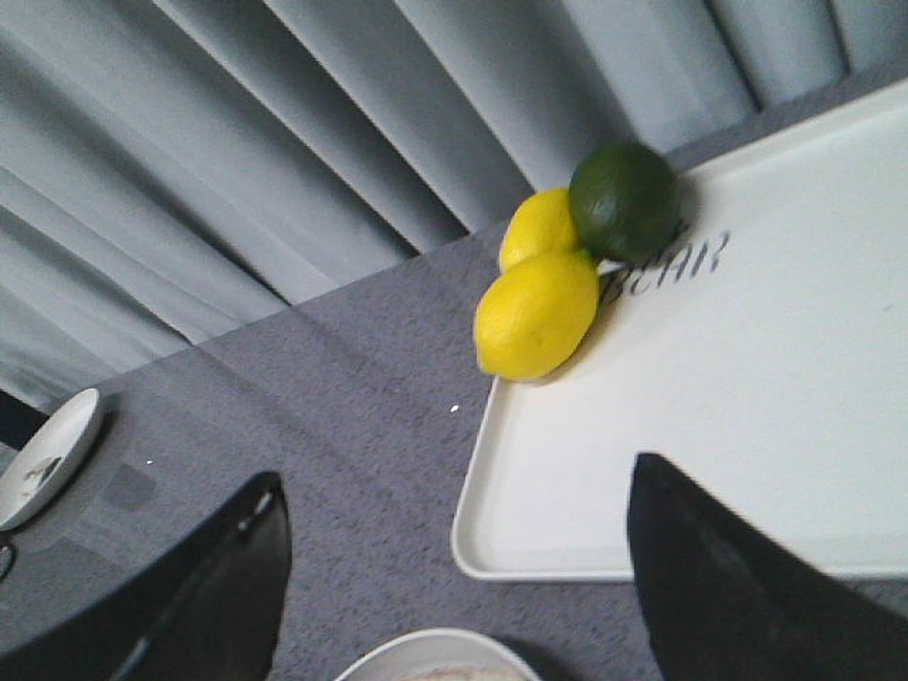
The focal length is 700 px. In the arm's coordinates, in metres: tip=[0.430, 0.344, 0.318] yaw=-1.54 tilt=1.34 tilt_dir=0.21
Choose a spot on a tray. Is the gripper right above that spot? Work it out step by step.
Tray: pixel (745, 358)
Going straight down, the gripper lands: below the image
Error right in the image ~ 0.030 m
Error up in the image ~ 0.192 m
Image right, in the arm's axes = (cos(yaw), sin(yaw)) = (cos(-1.54), sin(-1.54)) = (0.031, -1.000)
Image up, in the arm's axes = (-sin(yaw), cos(yaw)) = (1.000, 0.031)
Move = error right * image right + error up * image up = 0.030 * (0.031, -1.000) + 0.192 * (1.000, 0.031) = (0.193, -0.024) m
Target = tip + move = (0.430, 0.344) + (0.193, -0.024) = (0.623, 0.320) m
Length of the move = sqrt(0.193**2 + (-0.024)**2) = 0.194 m
Lined up (within 0.02 m)? 0.194 >= 0.02, so no
